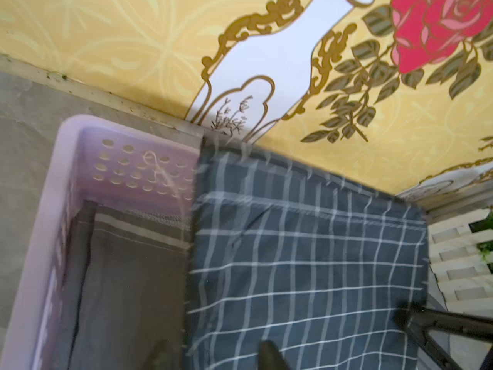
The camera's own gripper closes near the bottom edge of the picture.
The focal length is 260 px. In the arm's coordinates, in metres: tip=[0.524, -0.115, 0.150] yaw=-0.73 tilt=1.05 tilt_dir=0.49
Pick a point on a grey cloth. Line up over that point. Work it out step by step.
Grey cloth: at (131, 307)
Spot straight below the gripper: (128, 354)
Offset right in the image ≈ -0.003 m
Offset up in the image ≈ 0.030 m
Image right, in the arm's axes = (cos(yaw), sin(yaw)) = (cos(-0.73), sin(-0.73)) = (0.745, -0.667)
Image up, in the arm's axes = (-sin(yaw), cos(yaw)) = (0.667, 0.745)
Move = offset right * image right + offset up * image up = -0.003 * (0.745, -0.667) + 0.030 * (0.667, 0.745) = (0.018, 0.024) m
Goal = tip + move = (0.524, -0.115) + (0.018, 0.024) = (0.542, -0.091) m
Distance to move = sqrt(0.018^2 + 0.024^2) = 0.030 m
Lined up before the move (within 0.02 m)? 0.030 >= 0.02, so no
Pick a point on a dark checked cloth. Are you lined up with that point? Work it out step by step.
Dark checked cloth: at (308, 262)
Spot straight below the gripper: (128, 354)
Offset right in the image ≈ 0.081 m
Offset up in the image ≈ 0.049 m
Image right, in the arm's axes = (cos(yaw), sin(yaw)) = (cos(-0.73), sin(-0.73)) = (0.745, -0.667)
Image up, in the arm's axes = (-sin(yaw), cos(yaw)) = (0.667, 0.745)
Move = offset right * image right + offset up * image up = 0.081 * (0.745, -0.667) + 0.049 * (0.667, 0.745) = (0.093, -0.018) m
Goal = tip + move = (0.524, -0.115) + (0.093, -0.018) = (0.617, -0.133) m
Distance to move = sqrt(0.093^2 + (-0.018)^2) = 0.095 m
Lined up (within 0.02 m)? 0.095 >= 0.02, so no
